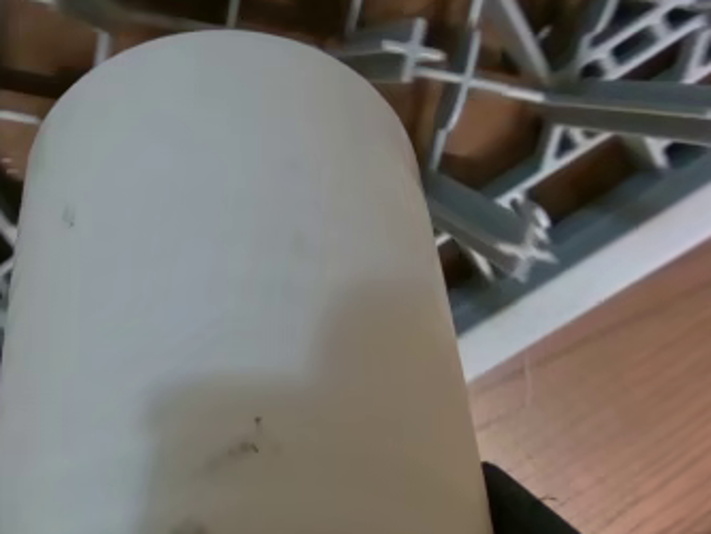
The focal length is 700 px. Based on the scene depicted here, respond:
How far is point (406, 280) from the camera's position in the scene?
9.2 centimetres

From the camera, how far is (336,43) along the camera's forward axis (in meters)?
0.235

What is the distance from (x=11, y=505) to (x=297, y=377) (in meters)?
0.035

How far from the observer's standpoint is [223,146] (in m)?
0.087

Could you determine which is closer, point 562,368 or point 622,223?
point 622,223

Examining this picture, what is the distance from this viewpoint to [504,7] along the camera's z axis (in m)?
0.241

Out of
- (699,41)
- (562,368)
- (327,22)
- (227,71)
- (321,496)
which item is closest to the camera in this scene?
(321,496)

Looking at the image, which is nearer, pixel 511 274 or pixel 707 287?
pixel 511 274

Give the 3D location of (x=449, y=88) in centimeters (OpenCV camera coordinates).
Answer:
(3.1, -6.1, 25.0)

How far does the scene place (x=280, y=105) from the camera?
0.094 meters

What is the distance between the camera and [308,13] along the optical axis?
23.3 cm

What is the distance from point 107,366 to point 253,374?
1.6 centimetres

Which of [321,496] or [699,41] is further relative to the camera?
[699,41]

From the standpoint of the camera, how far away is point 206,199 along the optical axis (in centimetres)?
8.3

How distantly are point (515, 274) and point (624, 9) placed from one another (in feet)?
0.317

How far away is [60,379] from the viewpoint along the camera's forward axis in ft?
0.241

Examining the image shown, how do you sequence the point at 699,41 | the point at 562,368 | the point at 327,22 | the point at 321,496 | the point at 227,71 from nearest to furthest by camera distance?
1. the point at 321,496
2. the point at 227,71
3. the point at 327,22
4. the point at 699,41
5. the point at 562,368

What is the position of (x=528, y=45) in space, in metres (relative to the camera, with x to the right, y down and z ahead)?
(0.057, -0.075, 0.251)

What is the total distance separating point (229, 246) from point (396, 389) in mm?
25

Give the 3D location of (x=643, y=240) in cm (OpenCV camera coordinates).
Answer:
(9.9, -0.9, 26.7)

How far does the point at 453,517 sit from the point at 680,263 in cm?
23.8

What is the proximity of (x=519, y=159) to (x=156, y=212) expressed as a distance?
204mm

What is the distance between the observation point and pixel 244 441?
0.068 m
